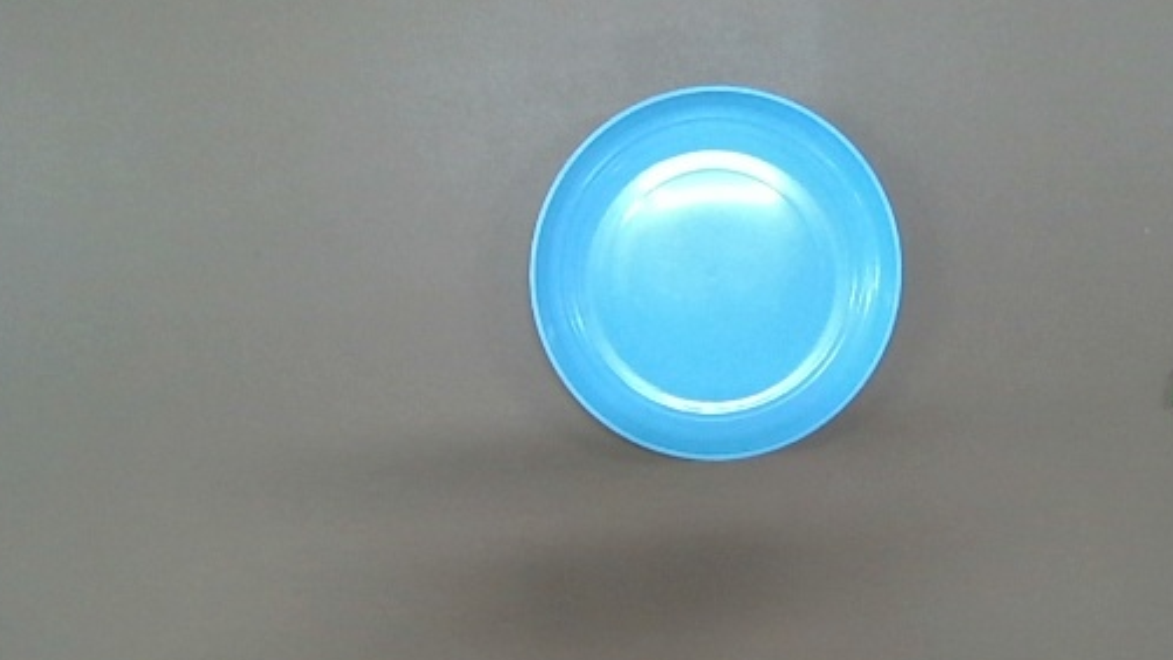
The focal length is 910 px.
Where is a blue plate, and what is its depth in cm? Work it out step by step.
Pixel: (715, 256)
Edge pixels: (716, 87), (716, 459)
Size in the image = 459 - 87 = 372 px
Physical size ≈ 19.7 cm
Distance = focal length · physical size / size in the image = 910 · 19.7 / 372 = 48.2 cm
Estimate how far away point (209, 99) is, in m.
0.487
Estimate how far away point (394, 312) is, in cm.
50.9
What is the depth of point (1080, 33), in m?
0.484
